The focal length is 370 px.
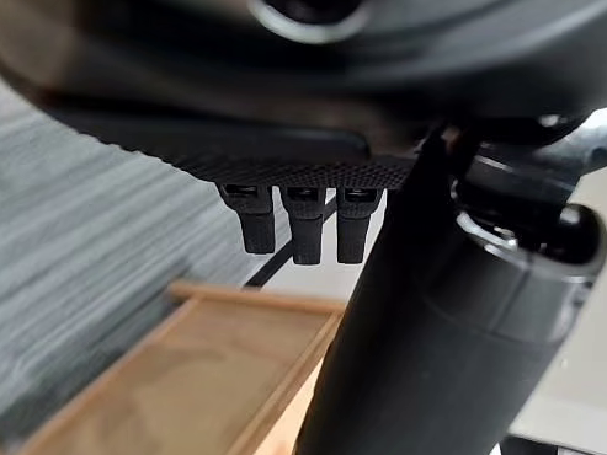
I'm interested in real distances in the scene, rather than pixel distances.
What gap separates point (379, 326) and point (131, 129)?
52 mm

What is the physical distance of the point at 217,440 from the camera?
0.365m

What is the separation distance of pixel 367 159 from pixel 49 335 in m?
0.721

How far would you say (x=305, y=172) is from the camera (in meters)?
0.086

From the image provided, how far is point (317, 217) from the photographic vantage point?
6.54 inches

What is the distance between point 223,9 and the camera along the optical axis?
0.047 m

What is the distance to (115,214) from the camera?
2.332ft

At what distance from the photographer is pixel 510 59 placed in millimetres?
44

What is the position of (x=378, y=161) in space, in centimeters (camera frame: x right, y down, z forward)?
(1.4, -1.2, 7.0)

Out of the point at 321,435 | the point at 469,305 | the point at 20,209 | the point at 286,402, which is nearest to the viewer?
the point at 469,305

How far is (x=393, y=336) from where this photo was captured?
0.059 m

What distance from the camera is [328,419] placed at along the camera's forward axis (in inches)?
2.87

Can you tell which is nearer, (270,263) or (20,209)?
(20,209)

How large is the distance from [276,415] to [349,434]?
1.060 ft

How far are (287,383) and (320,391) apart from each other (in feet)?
1.102

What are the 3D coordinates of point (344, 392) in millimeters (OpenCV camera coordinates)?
(8, 31, 68)

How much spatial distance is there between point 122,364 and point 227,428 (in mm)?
253

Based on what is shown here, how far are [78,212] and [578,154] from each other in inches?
29.19

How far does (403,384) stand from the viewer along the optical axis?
5.9 cm

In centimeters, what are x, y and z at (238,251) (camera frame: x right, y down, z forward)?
(-15.2, 5.8, 90.3)

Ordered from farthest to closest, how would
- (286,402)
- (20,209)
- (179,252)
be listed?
(179,252)
(20,209)
(286,402)

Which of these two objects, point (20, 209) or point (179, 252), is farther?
point (179, 252)

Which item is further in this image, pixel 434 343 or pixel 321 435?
pixel 321 435
